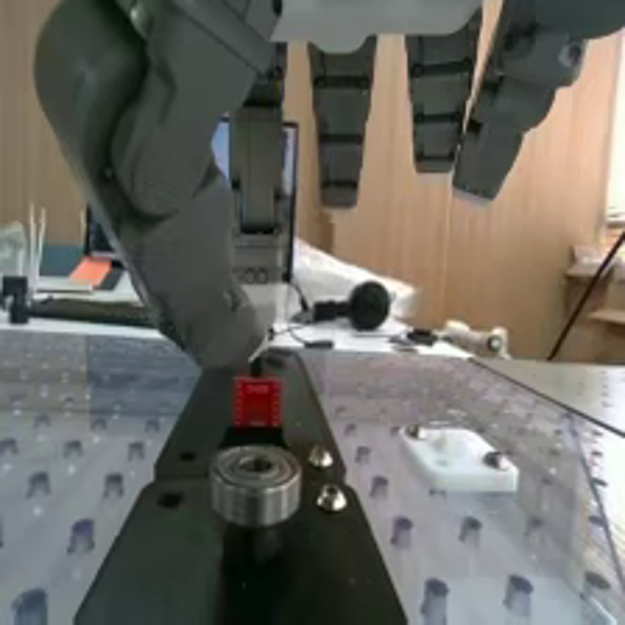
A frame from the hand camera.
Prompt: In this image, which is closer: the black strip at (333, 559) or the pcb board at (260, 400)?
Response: The black strip is nearer.

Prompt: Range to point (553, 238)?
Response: Around 288.8 centimetres.

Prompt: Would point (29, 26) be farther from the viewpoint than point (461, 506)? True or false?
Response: True

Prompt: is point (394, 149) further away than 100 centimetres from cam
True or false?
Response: True

